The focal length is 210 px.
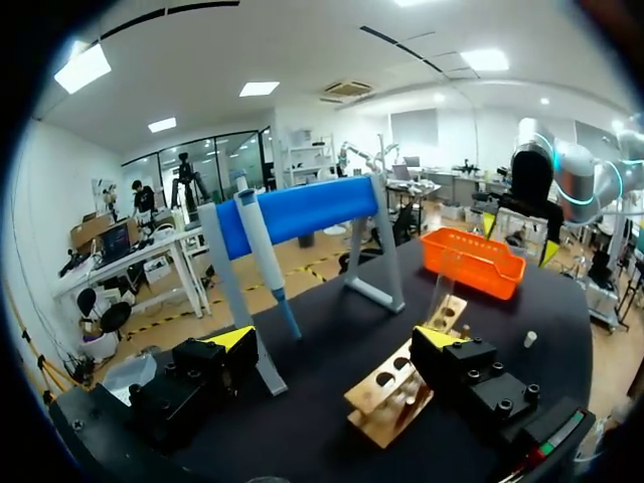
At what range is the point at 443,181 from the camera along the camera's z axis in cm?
459.0

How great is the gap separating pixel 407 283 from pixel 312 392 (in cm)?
35.0

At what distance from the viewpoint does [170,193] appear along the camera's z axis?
4.140 meters

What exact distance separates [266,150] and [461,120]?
16.808ft

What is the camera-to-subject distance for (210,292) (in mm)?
1967

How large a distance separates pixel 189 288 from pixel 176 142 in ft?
15.436

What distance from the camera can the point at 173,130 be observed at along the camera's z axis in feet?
10.956

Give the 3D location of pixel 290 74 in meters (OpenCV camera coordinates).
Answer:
(-0.661, -2.762, 2.433)

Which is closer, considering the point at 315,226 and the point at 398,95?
the point at 315,226

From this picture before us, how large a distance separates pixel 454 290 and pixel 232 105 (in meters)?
4.727

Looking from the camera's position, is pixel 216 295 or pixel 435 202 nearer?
pixel 216 295

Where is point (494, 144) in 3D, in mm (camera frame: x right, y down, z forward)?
(3624, -2413, 3301)

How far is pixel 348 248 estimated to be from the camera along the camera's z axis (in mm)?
2678

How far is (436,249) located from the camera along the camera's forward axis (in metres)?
0.501

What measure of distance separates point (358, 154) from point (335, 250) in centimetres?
133.6

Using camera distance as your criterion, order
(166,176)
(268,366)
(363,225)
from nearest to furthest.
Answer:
(268,366)
(363,225)
(166,176)

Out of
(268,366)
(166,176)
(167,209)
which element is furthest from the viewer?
(166,176)

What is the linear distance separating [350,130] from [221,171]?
3580mm

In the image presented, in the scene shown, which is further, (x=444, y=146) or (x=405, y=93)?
(x=444, y=146)

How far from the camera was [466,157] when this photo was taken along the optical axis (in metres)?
4.027

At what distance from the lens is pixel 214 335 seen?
381 mm

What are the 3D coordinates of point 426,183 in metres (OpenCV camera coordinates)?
(1.024, -0.750, 2.105)

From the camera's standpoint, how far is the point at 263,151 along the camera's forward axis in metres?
5.242
